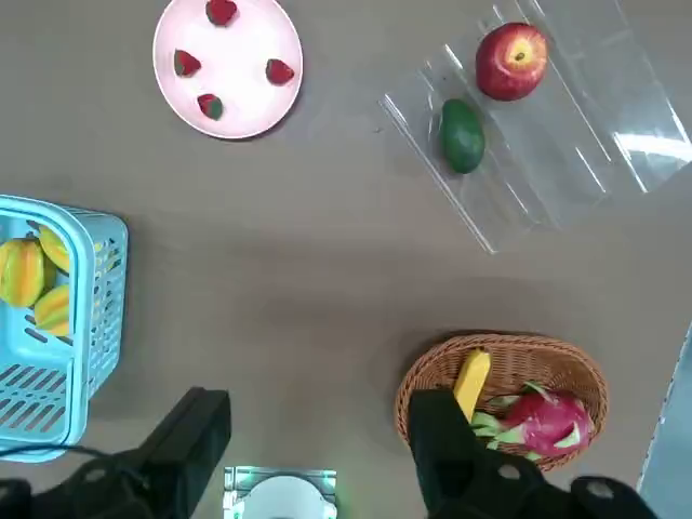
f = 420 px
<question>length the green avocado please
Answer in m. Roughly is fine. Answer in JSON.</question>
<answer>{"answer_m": 0.10}</answer>
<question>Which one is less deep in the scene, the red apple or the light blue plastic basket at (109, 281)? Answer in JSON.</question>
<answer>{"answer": "red apple"}</answer>
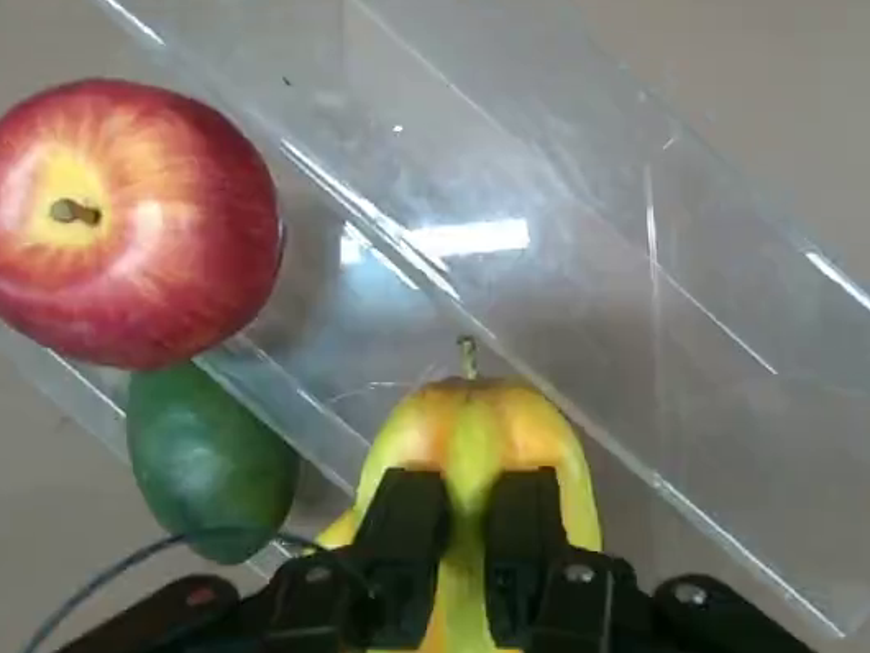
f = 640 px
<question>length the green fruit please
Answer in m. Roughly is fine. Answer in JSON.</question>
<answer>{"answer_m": 0.08}</answer>
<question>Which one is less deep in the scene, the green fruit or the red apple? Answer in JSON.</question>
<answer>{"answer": "red apple"}</answer>
